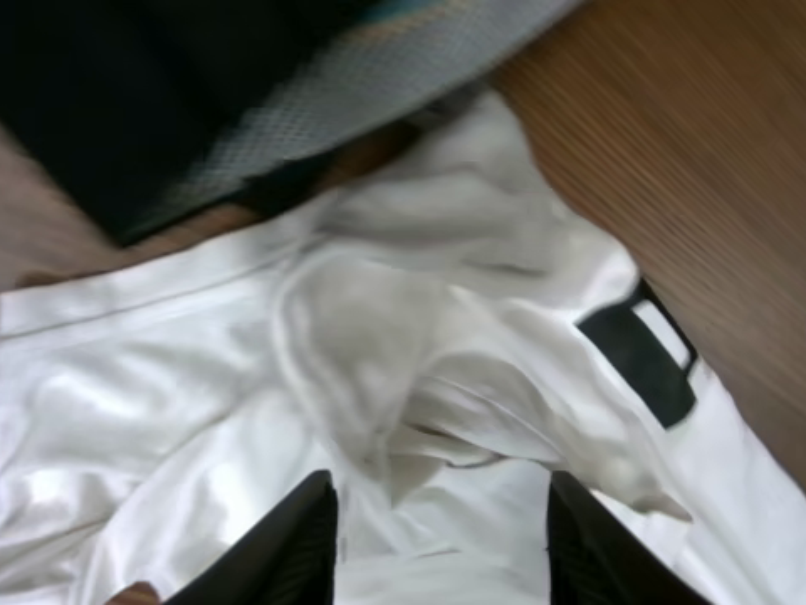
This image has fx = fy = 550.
### What's the vertical misalignment between the gripper heading and the black garment located at (115, 81), seen in the wrist cam (centimeters)? Round it.
up: 7 centimeters

### How far ahead along the tool axis is the white cloth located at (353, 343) from the TCP (centimeters)? Round it.
9 centimeters

### What lateral offset do the fingertips have to make up to be aligned with the black garment located at (115, 81) (centimeters)? Round it.
left: 4 centimeters

### left or right for the white cloth
left

